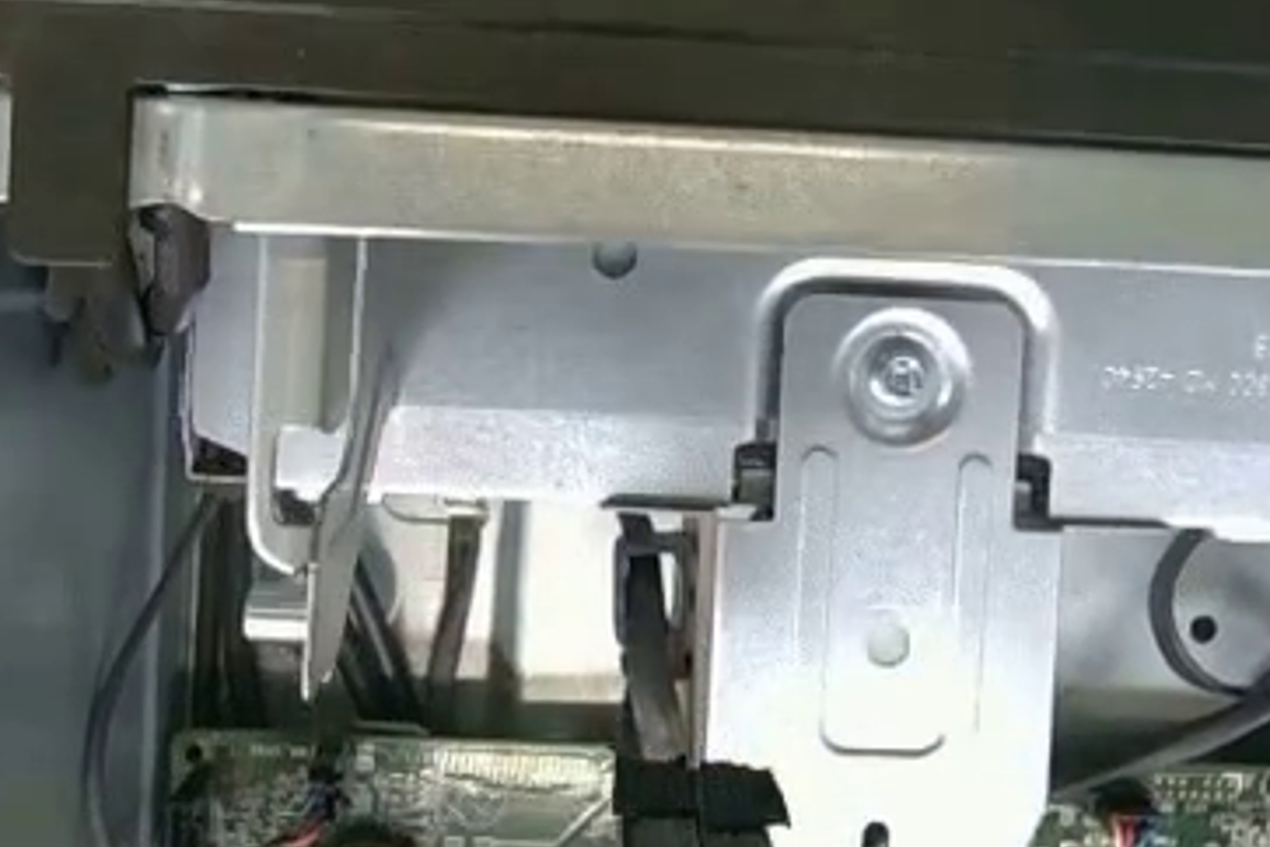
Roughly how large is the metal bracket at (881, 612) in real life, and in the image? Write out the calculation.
True size ≈ 7.4 cm
Opposite edges: (875, 822), (890, 298)
Apparent size = √((890 - 875)² + (822 - 298)²) = 524 px
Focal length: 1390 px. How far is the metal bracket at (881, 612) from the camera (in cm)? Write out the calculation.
Distance from the camera = focal length · true size / apparent size = 1390 · 7.4 / 524 = 19.6 cm
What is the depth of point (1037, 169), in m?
0.12
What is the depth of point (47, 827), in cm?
20.7
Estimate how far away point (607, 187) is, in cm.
12.3
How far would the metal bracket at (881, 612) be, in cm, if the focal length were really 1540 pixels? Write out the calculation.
Distance from the camera = focal length · true size / apparent size = 1540 · 7.4 / 524 = 21.7 cm
